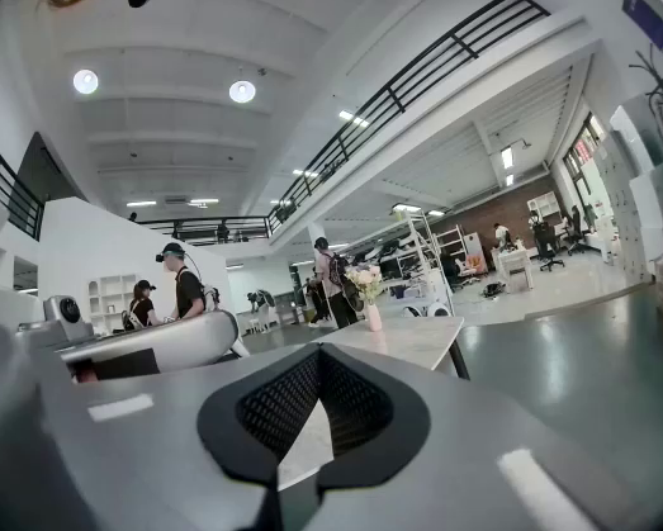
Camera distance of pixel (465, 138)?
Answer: It's 2.43 m away.
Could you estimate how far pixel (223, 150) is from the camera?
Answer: It's roughly 5.18 m from the lens.
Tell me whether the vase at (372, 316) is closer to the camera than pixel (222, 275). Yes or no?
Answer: yes
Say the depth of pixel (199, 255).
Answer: Close to 3.33 m.
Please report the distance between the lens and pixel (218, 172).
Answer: It's roughly 6.05 m from the lens.
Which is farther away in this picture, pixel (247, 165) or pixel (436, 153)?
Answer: Farther: pixel (247, 165)
